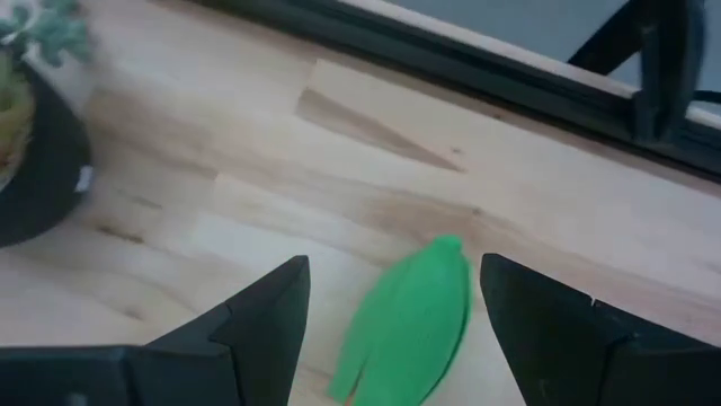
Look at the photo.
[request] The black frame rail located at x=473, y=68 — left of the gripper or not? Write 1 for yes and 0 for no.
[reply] 0
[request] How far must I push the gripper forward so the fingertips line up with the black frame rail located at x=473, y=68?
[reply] 12.6 centimeters.
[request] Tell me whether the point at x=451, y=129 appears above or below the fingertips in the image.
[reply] Above.
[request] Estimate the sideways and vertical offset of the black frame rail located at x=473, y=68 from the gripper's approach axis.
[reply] 5.3 centimeters right, 5.6 centimeters up.
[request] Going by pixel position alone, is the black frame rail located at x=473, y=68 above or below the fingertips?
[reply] Above.
